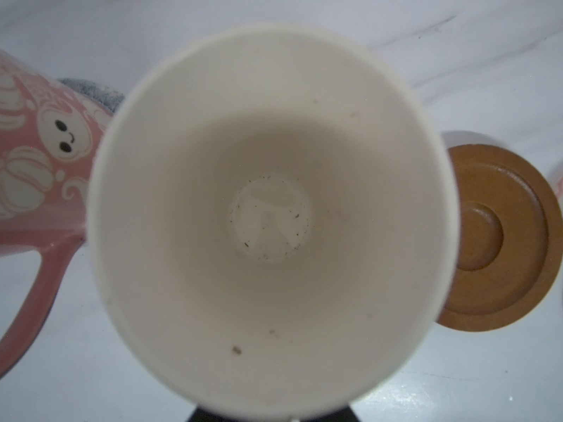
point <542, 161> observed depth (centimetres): 16.3
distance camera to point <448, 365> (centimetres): 16.6
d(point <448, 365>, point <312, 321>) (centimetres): 14.7
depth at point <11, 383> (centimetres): 16.0
